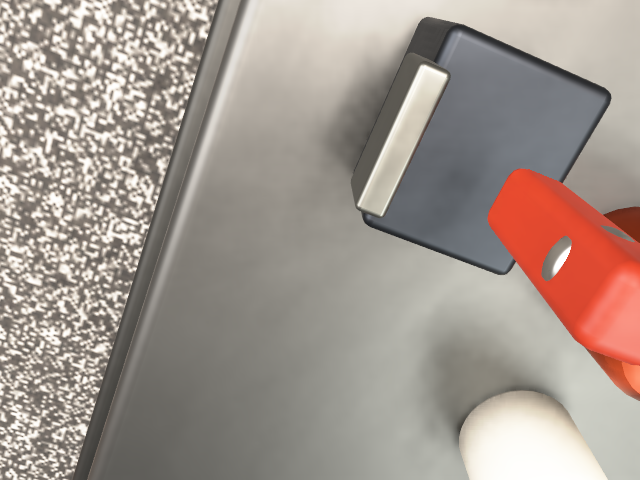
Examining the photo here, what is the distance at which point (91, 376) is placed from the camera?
55.82 inches

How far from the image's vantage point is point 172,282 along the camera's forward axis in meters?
0.41

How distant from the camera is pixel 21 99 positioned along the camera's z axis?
1146 mm

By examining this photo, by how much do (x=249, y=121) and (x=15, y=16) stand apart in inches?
37.68

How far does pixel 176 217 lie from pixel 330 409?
0.651 feet

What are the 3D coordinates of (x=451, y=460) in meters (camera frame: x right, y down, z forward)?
(0.112, 0.188, 0.486)

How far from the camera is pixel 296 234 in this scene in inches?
15.78

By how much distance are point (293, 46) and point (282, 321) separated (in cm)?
19.7

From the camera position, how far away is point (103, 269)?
130.0 centimetres

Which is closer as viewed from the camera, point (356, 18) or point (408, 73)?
point (408, 73)

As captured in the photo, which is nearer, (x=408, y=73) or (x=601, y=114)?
(x=408, y=73)

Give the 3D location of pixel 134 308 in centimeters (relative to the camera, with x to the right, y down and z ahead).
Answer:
(-16.0, 5.9, 49.2)

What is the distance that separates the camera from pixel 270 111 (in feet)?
1.20

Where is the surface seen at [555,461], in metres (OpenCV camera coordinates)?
(0.160, 0.150, 0.387)

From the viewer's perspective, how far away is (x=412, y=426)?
0.47 m

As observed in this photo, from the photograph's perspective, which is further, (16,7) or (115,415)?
(16,7)

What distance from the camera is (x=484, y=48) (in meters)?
0.27

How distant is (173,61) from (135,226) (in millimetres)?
369

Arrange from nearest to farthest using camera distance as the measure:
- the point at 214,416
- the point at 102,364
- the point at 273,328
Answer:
the point at 273,328
the point at 214,416
the point at 102,364

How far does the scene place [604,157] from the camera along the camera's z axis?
0.38m

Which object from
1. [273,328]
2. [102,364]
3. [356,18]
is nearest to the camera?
[356,18]

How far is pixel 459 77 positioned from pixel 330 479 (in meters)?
0.36

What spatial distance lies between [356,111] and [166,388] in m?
0.26
